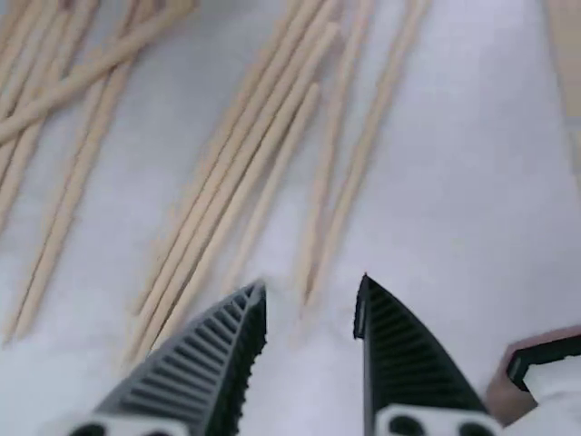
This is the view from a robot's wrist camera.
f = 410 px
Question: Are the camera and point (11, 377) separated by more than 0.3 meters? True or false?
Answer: false

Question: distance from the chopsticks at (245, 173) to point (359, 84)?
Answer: around 0.058 meters

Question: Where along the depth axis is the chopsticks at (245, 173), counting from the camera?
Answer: around 0.174 meters

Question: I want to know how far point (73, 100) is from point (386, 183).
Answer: around 0.133 meters

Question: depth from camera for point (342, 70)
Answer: around 0.158 meters

